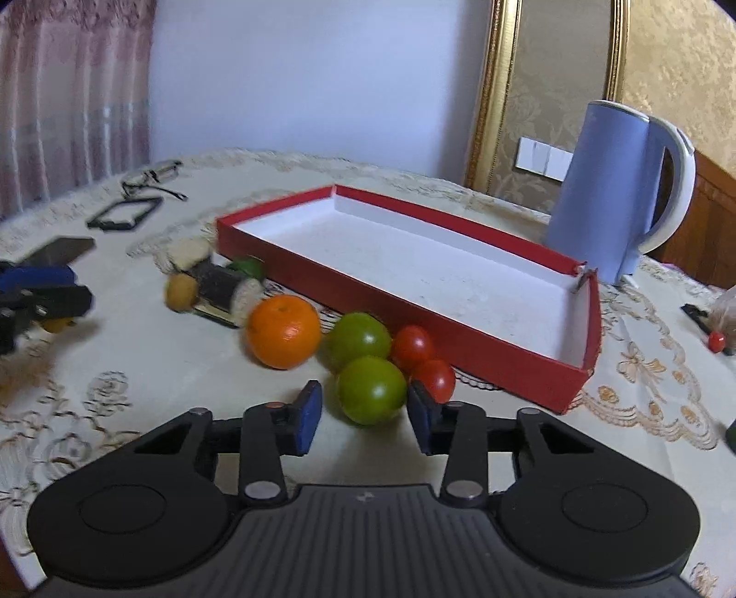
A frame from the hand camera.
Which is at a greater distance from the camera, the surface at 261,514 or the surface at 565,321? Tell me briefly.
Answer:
Looks like the surface at 565,321.
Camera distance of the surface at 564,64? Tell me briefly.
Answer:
It's 64.4 cm away.
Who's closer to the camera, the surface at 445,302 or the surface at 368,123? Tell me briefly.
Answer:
The surface at 445,302 is nearer.
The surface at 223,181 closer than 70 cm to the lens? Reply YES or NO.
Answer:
YES
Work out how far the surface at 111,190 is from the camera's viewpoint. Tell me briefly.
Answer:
47.8 cm from the camera.
